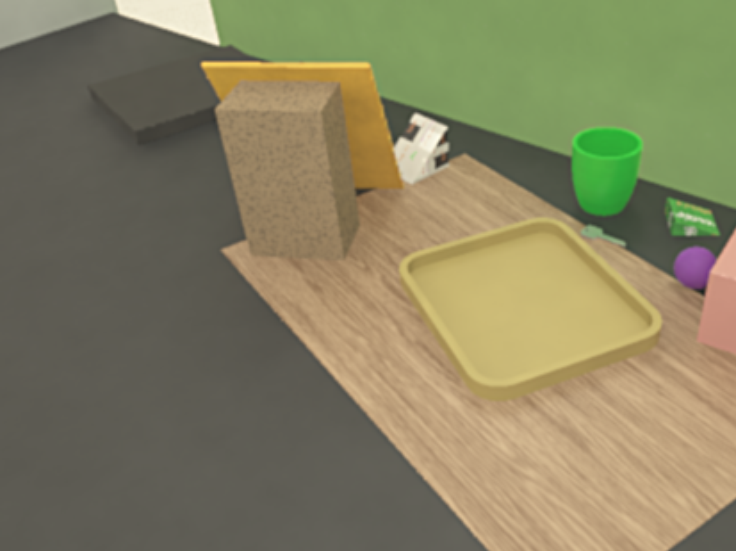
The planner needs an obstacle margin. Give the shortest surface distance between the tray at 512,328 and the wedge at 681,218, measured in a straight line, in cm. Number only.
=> 10.1
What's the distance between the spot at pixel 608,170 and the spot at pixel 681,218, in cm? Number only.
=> 9.3
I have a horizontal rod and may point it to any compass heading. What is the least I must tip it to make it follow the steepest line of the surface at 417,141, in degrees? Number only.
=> 41
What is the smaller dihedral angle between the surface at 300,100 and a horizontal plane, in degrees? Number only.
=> 0
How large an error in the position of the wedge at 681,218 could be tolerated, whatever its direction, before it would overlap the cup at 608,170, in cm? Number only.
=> 3.7
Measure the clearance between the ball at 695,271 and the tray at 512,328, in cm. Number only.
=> 4.6
